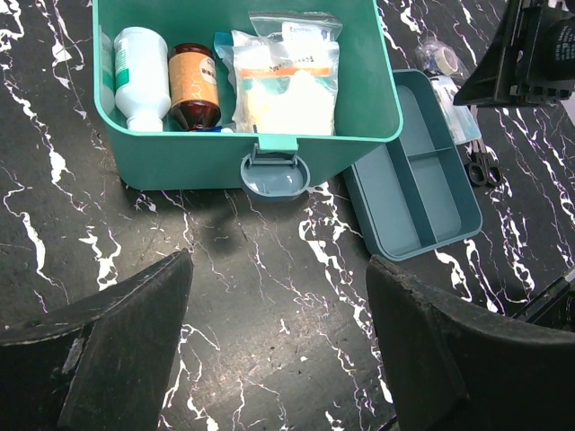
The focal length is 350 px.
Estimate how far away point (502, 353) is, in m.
0.057
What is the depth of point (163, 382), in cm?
11.6
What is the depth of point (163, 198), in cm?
31.9
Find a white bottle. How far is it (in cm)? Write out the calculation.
Location: (142, 85)
Edges: (115, 79), (168, 79)
Apparent span = 168 - 115 = 53 px
Actual span ~ 4.2 cm
Distance = focal length * actual span / apparent span = 350 * 4.2 / 53 = 27.7 cm
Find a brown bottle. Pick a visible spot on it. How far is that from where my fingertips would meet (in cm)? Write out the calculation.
Where the fingertips would meet: at (276, 263), depth ~ 14.9 cm
Brown bottle: at (196, 111), depth ~ 30.6 cm
Ahead = object depth - fingertip depth = 30.6 - 14.9 = 15.7 cm
Right of the fingertips ~ -7.2 cm
Down from the fingertips ~ -11.1 cm
Distance = sqrt(ahead**2 + right**2 + down**2) = sqrt(15.7**2 + (-7.2)**2 + (-11.1)**2) = 20.5 cm
